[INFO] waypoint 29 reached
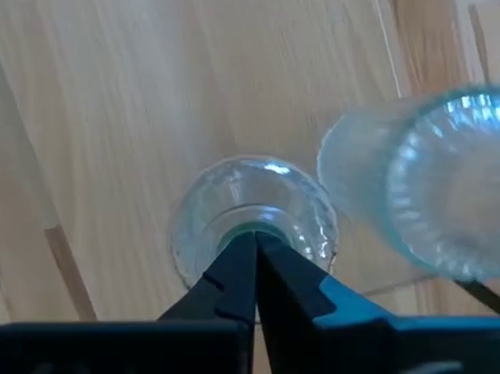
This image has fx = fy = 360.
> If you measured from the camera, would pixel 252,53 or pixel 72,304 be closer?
Pixel 252,53.
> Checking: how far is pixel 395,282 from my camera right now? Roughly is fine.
Roughly 25 cm.
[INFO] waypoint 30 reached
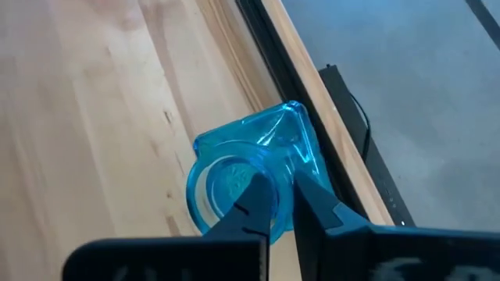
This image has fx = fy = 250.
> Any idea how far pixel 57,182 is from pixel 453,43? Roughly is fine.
Roughly 162 cm.
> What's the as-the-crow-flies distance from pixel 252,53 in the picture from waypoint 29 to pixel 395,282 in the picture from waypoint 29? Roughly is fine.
Roughly 17 cm.
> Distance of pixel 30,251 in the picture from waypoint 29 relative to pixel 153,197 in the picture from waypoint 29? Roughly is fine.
Roughly 12 cm.
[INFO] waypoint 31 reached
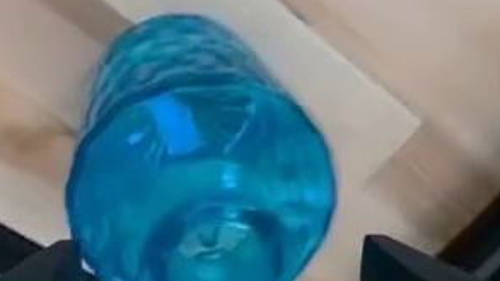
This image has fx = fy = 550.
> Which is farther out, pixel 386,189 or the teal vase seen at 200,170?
Pixel 386,189.
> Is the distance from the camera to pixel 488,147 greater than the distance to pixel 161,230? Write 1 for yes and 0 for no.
1
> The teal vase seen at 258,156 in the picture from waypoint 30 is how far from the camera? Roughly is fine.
Roughly 12 cm.
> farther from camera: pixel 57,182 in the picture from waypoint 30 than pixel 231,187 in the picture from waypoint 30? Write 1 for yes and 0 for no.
1
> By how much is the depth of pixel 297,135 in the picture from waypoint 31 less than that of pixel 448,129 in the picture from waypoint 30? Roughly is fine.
102 cm.
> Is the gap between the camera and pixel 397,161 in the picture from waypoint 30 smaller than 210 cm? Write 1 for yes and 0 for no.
1
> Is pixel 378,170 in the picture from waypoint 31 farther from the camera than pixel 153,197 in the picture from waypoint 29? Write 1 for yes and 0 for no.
1
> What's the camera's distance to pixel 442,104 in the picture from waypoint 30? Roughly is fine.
Roughly 117 cm.
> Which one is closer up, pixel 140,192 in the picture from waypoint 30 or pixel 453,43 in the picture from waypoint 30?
Pixel 140,192 in the picture from waypoint 30.
